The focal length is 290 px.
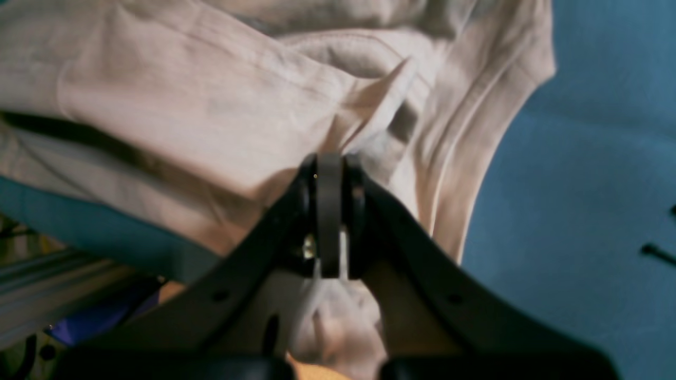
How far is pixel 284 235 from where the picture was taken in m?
0.077

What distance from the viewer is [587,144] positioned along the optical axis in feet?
0.503

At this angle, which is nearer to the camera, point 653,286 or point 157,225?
point 653,286

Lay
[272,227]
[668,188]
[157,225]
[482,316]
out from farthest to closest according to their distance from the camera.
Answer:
[157,225] → [668,188] → [272,227] → [482,316]

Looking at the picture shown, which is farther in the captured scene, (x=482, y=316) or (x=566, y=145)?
(x=566, y=145)

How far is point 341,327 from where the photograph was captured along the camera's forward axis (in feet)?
0.588

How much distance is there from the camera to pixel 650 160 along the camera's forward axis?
14.8 cm

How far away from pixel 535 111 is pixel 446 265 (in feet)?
0.452

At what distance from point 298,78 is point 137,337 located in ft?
0.446

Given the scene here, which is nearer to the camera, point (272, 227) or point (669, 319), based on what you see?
point (272, 227)

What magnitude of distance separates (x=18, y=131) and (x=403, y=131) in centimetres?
28.7

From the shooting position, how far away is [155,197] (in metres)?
0.202

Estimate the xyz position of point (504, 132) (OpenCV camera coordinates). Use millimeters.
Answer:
(86, -30, 150)

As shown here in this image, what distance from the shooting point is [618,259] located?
156mm

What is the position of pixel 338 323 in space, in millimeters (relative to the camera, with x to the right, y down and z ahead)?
(0, 83, 179)

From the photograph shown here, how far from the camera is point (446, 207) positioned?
16.3 centimetres

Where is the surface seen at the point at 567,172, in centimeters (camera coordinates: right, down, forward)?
(12.5, -1.0, 15.7)

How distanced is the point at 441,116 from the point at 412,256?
0.116m

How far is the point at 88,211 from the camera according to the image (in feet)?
0.741

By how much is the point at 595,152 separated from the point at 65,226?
14.61 inches

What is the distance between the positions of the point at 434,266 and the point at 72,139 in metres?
0.268

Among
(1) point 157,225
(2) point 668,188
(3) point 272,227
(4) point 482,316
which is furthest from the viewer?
(1) point 157,225

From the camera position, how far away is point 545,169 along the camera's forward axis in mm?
159
